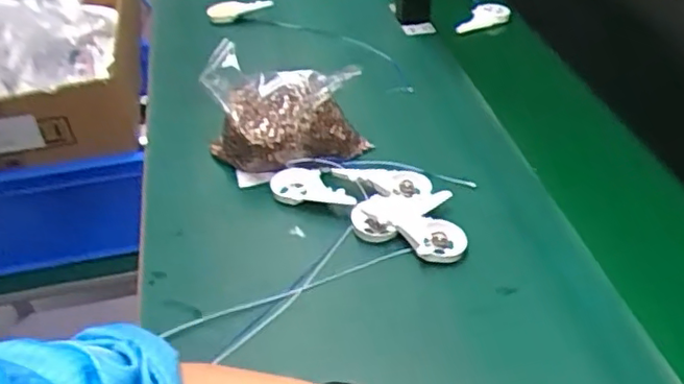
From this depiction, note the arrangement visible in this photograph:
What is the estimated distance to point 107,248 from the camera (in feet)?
3.26

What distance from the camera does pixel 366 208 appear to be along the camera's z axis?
626 mm

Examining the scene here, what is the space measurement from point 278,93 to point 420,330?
30.0cm

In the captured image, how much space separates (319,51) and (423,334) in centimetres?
56.7

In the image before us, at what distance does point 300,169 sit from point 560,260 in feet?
0.88

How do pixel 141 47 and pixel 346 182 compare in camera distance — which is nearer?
pixel 346 182

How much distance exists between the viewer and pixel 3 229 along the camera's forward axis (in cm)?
96.4

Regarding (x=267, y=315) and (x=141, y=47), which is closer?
(x=267, y=315)

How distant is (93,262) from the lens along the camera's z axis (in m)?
1.00

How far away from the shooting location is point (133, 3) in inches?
46.88

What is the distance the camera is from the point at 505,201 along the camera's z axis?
0.60 m

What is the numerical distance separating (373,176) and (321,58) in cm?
42.2

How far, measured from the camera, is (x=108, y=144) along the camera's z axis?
35.57 inches

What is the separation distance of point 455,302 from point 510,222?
0.08m

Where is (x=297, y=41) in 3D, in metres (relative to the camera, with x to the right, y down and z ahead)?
(-0.068, -0.231, 1.028)

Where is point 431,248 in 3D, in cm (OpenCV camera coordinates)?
(8.0, 5.1, 59.8)

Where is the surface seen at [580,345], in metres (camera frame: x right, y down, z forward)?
(0.194, 0.125, 0.545)

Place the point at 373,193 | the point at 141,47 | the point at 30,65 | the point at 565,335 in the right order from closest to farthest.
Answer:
the point at 565,335 → the point at 373,193 → the point at 30,65 → the point at 141,47

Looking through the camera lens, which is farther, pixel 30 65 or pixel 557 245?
pixel 30 65

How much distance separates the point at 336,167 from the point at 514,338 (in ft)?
0.79

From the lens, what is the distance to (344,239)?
620 millimetres

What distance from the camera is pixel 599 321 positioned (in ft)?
1.76

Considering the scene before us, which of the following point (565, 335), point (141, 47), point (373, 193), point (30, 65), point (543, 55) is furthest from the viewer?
point (141, 47)
